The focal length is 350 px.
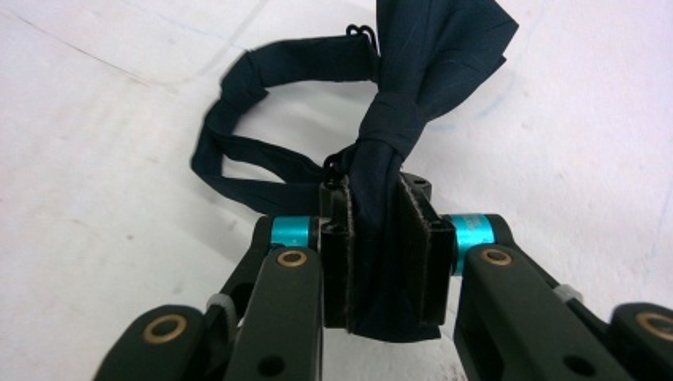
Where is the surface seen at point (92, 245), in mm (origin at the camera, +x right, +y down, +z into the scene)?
(-104, 24, 146)

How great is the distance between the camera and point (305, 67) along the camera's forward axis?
5.92 inches

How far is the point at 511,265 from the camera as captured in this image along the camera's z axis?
6.6cm

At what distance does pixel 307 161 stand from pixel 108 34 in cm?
14.7

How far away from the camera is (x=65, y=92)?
0.567ft

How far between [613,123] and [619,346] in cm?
13.0

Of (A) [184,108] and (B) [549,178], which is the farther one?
(A) [184,108]

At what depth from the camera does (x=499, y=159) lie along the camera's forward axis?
5.76 inches

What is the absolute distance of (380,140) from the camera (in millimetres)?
83

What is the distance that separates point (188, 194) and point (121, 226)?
0.031 metres

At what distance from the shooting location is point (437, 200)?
0.468ft

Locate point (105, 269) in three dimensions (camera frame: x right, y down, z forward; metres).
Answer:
(-0.097, 0.033, 0.143)

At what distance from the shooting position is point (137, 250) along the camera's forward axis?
0.474ft

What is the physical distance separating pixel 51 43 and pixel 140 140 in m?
0.085

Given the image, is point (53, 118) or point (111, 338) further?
point (53, 118)

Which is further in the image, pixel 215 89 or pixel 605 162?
pixel 215 89

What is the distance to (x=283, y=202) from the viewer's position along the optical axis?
0.351 ft
